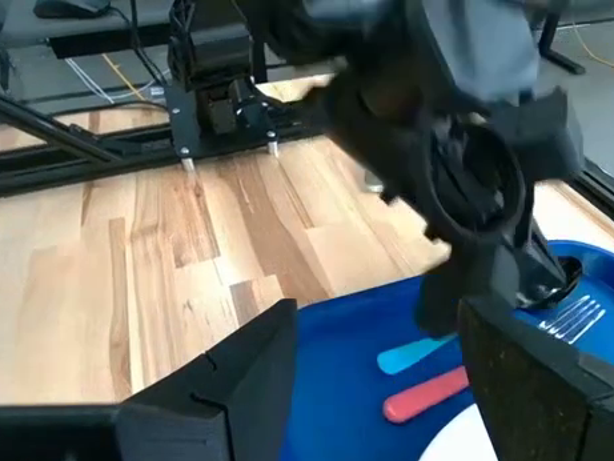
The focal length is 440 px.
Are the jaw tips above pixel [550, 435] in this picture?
Yes.
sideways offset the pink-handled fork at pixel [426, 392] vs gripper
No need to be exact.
The horizontal offset in the image from the tool tip to the pink-handled fork at pixel [426, 392] is 50 mm right.
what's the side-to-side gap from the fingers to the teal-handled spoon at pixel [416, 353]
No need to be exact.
The horizontal offset in the image from the tool tip to the teal-handled spoon at pixel [416, 353] is 46 mm right.
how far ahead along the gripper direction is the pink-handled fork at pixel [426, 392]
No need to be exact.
Along the gripper's pointing direction, the pink-handled fork at pixel [426, 392] lies ahead of the fingertips by 162 mm.
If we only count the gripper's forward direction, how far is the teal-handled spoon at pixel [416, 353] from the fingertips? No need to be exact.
In the gripper's forward direction, the gap from the tips to the teal-handled spoon at pixel [416, 353] measures 195 mm.
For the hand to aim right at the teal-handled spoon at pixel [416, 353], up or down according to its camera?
In the camera picture, the vertical way to aim at the teal-handled spoon at pixel [416, 353] is down.
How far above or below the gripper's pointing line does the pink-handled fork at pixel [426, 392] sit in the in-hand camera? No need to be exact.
In the gripper frame, the vertical correction needed to align with the pink-handled fork at pixel [426, 392] is 159 mm down.
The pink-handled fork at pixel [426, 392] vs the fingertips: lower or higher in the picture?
The pink-handled fork at pixel [426, 392] is lower in the picture.
